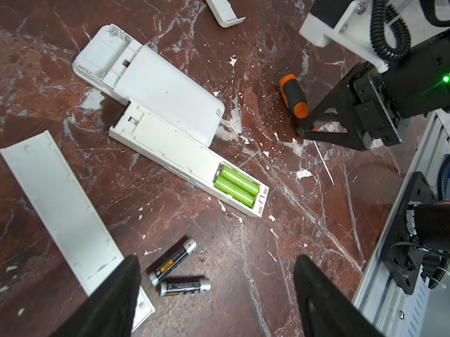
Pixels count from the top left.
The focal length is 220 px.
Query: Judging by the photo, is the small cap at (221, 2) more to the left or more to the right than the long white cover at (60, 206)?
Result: right
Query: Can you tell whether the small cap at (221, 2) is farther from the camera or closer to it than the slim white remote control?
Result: farther
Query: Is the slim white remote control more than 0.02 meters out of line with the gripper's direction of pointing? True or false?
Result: true
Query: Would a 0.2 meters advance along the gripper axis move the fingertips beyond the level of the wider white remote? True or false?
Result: true
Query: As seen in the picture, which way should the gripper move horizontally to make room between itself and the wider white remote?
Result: right
